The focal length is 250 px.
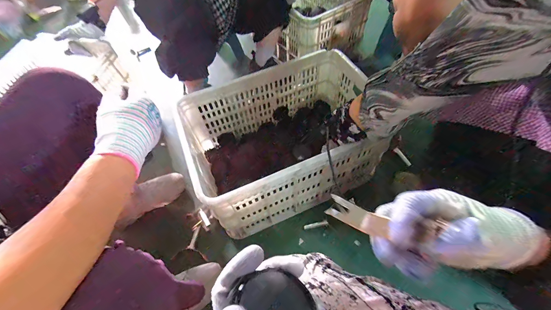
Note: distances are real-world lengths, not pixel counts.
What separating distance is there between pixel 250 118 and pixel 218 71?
435 millimetres

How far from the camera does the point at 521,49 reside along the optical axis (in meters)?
0.308

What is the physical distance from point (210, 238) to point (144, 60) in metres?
1.043

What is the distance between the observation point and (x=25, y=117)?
481 millimetres

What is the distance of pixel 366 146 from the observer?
0.645 meters

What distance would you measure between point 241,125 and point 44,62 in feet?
2.306

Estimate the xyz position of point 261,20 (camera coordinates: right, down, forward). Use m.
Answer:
(-0.059, -0.554, 1.040)

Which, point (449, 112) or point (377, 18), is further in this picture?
point (377, 18)

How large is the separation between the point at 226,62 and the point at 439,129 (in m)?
0.949

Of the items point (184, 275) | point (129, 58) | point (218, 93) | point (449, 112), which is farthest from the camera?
point (129, 58)

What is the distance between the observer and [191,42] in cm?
91.7

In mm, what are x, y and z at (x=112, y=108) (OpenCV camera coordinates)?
(-230, -65, 359)

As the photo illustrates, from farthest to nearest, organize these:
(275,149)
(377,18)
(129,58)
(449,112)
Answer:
(129,58) > (377,18) > (275,149) > (449,112)

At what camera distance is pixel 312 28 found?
91.4 cm

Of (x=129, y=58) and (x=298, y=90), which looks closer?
(x=298, y=90)

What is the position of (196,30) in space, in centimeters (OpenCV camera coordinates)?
(-28.2, -44.5, 90.1)

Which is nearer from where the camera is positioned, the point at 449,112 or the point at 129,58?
the point at 449,112

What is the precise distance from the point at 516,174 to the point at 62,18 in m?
2.359

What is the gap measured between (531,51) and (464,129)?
0.165 m

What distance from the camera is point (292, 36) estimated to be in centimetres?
102.2

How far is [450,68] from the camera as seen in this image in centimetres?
36.1

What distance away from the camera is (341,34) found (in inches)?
40.09

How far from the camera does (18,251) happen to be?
24.1 cm
